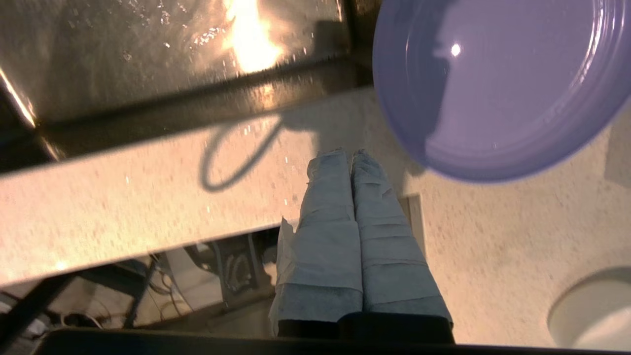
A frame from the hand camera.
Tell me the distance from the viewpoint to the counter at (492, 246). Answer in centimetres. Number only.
32.0
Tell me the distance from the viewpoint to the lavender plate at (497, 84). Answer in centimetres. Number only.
25.2
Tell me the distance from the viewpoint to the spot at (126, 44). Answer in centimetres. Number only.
44.2
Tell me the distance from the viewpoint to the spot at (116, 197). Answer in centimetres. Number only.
28.3
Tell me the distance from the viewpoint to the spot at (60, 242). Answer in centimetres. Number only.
29.6
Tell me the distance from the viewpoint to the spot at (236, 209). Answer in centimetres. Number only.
29.1
